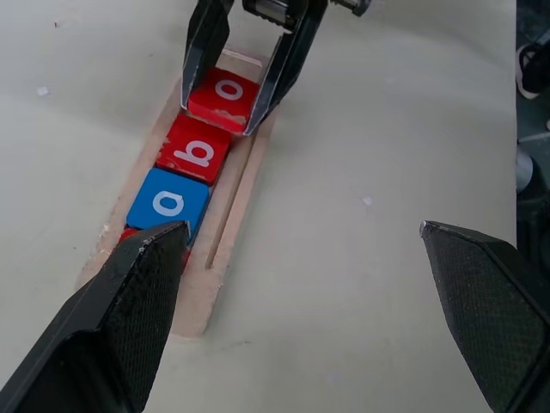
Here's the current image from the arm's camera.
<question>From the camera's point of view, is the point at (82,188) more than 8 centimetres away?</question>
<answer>yes</answer>
